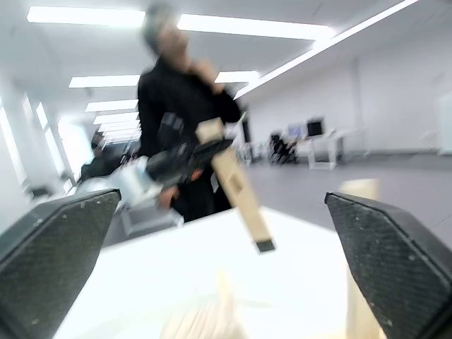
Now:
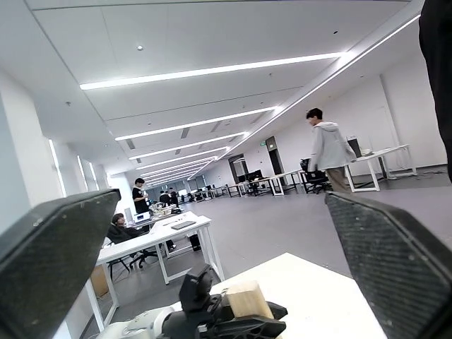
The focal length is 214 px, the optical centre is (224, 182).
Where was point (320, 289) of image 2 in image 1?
[276, 233]
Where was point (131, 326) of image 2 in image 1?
hidden
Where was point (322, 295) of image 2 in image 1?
[278, 238]
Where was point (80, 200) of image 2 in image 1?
on the gripper
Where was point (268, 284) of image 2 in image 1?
[230, 229]
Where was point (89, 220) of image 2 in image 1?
on the gripper
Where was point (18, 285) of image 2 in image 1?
on the gripper
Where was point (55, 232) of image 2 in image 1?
on the gripper
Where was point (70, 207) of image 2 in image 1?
on the gripper
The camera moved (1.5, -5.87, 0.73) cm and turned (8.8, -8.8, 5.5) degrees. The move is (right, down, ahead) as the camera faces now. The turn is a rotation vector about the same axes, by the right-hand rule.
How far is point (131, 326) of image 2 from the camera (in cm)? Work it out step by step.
Match in image 1: hidden, so can't triangulate
Depth by eye ~ 29.3 cm
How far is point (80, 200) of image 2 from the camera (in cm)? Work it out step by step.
Match in image 1: it moves with the camera, so can't triangulate
Depth by eye ~ 7.1 cm
